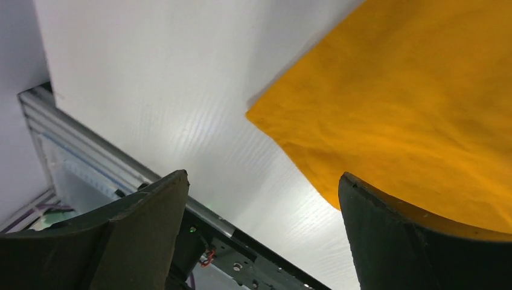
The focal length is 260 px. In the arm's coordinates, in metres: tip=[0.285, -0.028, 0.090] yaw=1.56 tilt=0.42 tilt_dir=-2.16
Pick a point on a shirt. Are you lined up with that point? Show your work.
Shirt: at (411, 109)
Spot straight below the gripper: (294, 115)
Offset right in the image ≈ 0.078 m
Offset up in the image ≈ 0.023 m
Image right, in the arm's axes = (cos(yaw), sin(yaw)) = (cos(1.56), sin(1.56)) = (0.011, 1.000)
Image up, in the arm's axes = (-sin(yaw), cos(yaw)) = (-1.000, 0.011)
Move = offset right × image right + offset up × image up = 0.078 × (0.011, 1.000) + 0.023 × (-1.000, 0.011) = (-0.022, 0.078) m
Goal = tip + move = (0.285, -0.028) + (-0.022, 0.078) = (0.263, 0.050) m
Length of the move = √((-0.022)² + 0.078²) = 0.081 m
Lined up (within 0.02 m)? 0.081 ≥ 0.02, so no
